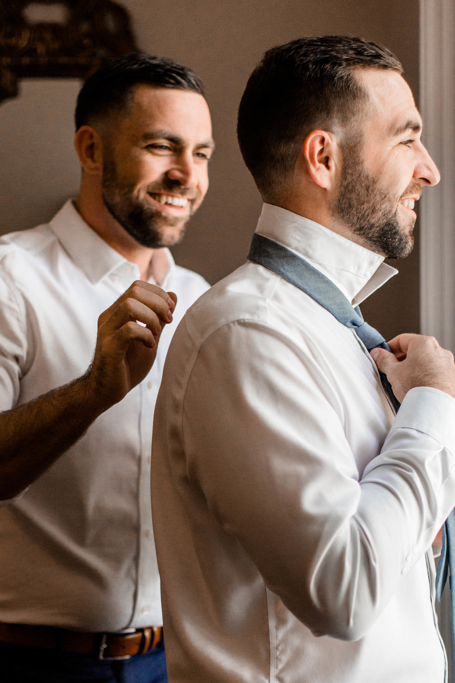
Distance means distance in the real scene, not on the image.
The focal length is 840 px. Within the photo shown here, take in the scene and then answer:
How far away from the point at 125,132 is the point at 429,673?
3.48 ft

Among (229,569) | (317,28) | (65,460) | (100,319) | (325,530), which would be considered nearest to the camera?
(325,530)

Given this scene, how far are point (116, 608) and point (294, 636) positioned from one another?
0.58 meters

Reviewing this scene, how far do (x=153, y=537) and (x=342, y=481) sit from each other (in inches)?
25.3

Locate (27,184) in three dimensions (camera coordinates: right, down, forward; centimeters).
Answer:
(-52, -41, 223)

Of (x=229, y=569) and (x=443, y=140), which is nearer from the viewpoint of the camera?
(x=229, y=569)

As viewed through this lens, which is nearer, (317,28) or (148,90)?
(148,90)

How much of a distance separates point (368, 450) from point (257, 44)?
1628 mm

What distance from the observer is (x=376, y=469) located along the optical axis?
0.83 meters

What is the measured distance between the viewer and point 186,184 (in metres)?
1.54

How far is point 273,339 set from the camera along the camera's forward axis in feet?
2.81

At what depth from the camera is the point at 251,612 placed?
88cm

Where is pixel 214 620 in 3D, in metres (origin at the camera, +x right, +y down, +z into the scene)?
(-0.01, 0.30, 0.89)

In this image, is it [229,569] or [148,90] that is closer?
[229,569]

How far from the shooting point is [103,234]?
160 centimetres

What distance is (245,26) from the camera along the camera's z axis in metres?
2.27

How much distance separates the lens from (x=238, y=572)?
2.90ft

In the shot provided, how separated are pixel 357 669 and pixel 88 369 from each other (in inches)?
19.7

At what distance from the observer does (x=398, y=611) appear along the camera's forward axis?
906 millimetres

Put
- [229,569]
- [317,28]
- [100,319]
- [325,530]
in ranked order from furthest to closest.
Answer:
[317,28], [100,319], [229,569], [325,530]

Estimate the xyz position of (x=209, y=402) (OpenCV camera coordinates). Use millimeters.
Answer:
(-18, 62, 844)

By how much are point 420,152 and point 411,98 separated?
2.6 inches

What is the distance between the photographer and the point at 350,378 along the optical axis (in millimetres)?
942
